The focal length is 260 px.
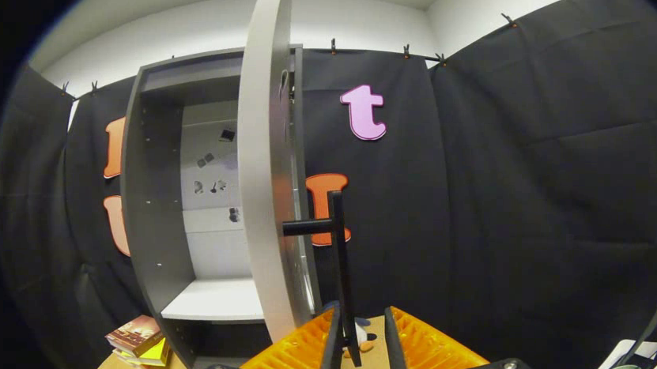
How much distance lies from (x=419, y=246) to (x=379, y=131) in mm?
584

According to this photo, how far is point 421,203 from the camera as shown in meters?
1.030

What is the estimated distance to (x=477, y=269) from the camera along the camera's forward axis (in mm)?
895

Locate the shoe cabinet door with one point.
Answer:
(266, 144)

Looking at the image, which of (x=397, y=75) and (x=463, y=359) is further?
(x=397, y=75)

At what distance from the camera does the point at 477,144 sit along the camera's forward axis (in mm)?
912

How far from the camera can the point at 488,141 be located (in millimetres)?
851

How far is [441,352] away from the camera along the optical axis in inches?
3.06

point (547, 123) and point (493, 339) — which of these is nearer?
point (547, 123)

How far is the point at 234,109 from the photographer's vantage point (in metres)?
0.748

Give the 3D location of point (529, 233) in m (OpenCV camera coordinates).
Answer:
(0.672, 0.180, 0.668)

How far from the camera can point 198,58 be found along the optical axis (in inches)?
18.08

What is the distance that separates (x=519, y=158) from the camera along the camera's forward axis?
0.718 m

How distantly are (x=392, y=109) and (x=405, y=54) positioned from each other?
389 mm

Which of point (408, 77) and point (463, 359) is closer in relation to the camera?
point (463, 359)

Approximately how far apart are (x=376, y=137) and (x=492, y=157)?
476 mm

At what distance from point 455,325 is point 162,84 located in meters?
1.517

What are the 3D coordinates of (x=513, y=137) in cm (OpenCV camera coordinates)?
(64.2, -20.6, 73.4)
